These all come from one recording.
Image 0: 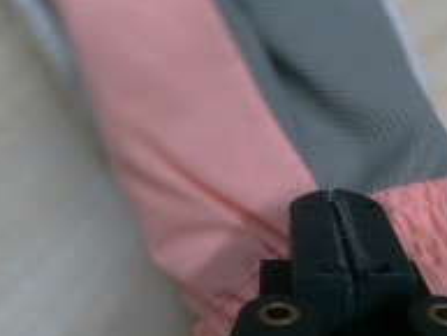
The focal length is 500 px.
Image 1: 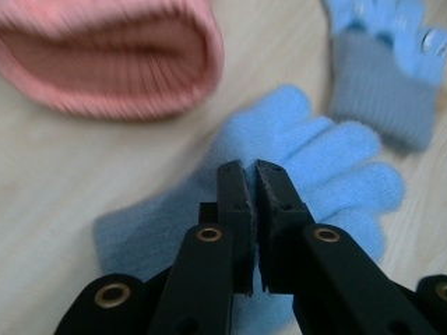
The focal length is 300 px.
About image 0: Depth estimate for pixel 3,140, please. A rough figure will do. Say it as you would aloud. One hundred fifty-six millimetres.
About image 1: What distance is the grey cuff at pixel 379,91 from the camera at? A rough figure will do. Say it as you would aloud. One hundred sixty-three millimetres.
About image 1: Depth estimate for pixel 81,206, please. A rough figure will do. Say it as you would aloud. One hundred thirty-four millimetres.
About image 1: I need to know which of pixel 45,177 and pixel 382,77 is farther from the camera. Pixel 382,77.
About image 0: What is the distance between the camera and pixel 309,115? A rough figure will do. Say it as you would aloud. One hundred forty-nine millimetres.
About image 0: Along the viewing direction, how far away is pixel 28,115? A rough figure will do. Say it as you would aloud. One hundred sixty millimetres.
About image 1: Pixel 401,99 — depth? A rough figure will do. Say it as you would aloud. One hundred sixty-three millimetres.
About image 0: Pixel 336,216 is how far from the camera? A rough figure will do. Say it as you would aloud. One hundred five millimetres.
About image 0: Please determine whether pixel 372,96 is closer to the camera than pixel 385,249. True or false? False.
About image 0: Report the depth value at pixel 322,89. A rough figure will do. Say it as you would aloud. One hundred forty-six millimetres.
